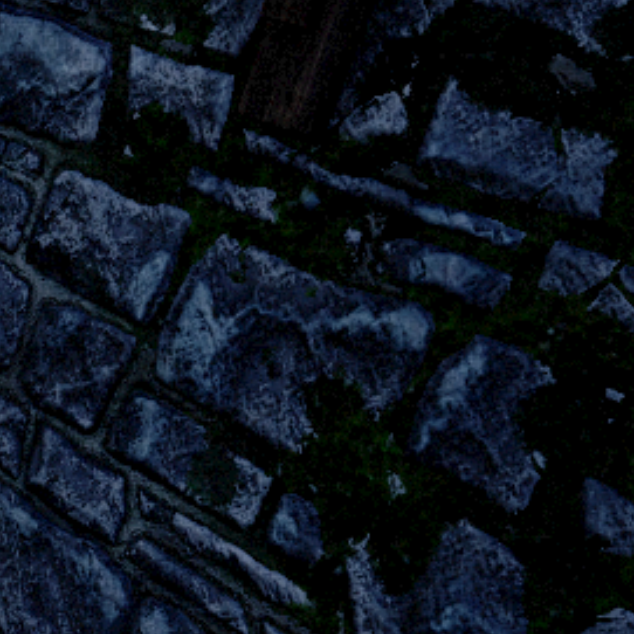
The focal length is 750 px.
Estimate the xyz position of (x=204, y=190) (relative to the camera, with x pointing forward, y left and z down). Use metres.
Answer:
(2.42, 0.35, -0.38)

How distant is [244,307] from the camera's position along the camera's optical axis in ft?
7.58

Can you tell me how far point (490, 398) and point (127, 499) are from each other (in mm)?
1281

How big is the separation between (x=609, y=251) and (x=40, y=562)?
2.16m

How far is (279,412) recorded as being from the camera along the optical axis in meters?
2.22

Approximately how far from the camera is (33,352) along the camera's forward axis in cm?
274

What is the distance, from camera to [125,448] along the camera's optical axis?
2.49 meters

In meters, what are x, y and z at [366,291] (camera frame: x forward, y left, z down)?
(2.12, -0.14, -0.06)

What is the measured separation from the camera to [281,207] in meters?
2.28

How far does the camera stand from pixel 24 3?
2.90 m

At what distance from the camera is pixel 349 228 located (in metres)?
2.16

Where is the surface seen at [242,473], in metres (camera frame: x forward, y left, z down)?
(2.26, 0.23, 0.49)

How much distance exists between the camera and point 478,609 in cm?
187

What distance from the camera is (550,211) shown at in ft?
6.20

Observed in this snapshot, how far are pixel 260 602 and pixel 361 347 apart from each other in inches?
32.8

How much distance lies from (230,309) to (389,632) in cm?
106

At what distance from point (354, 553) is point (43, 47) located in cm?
209

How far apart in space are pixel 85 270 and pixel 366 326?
3.60 ft
